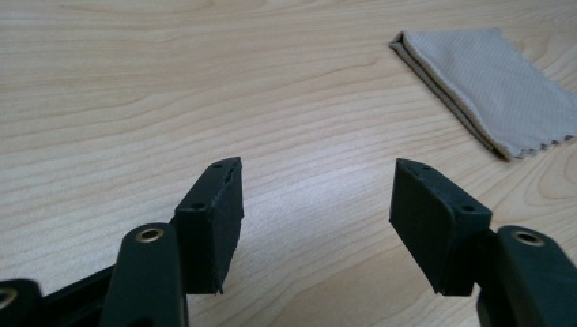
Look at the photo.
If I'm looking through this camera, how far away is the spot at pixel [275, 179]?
About 14.0cm.
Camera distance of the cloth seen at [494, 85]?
About 22.7cm.
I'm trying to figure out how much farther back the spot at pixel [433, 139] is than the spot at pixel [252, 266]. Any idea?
About 6.4cm.
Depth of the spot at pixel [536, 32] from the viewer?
About 31.1cm.
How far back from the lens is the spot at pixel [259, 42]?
About 20.5cm.
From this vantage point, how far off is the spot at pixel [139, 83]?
About 16.1cm.
